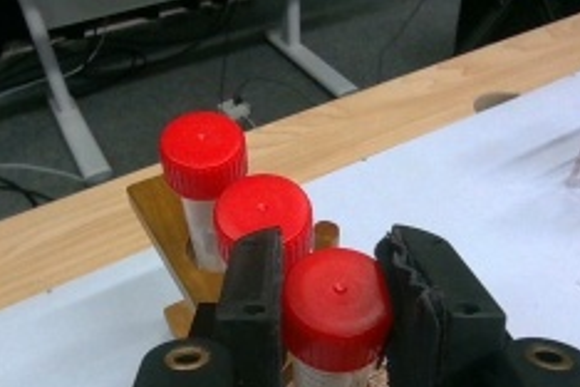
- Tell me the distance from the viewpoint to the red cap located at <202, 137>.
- 13.0 centimeters
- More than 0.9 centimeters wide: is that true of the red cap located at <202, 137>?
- yes
